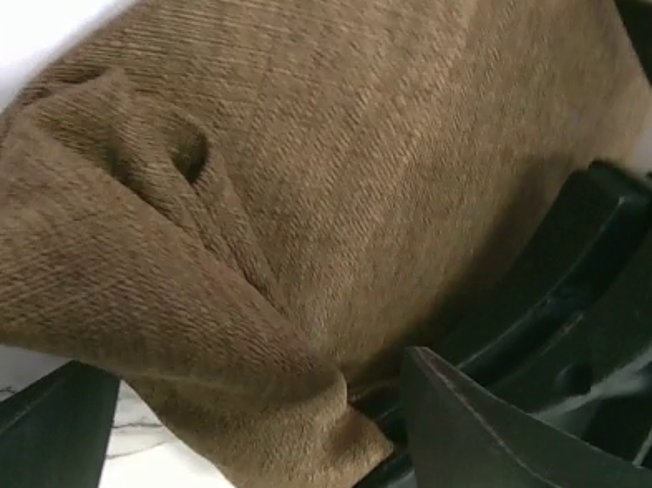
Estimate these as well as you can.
* **the napkin at [413, 92] axial distance ahead of gripper:** 2.2 in.
* **the napkin at [413, 92] L-R distance from jaws:** Right 1.5 in.
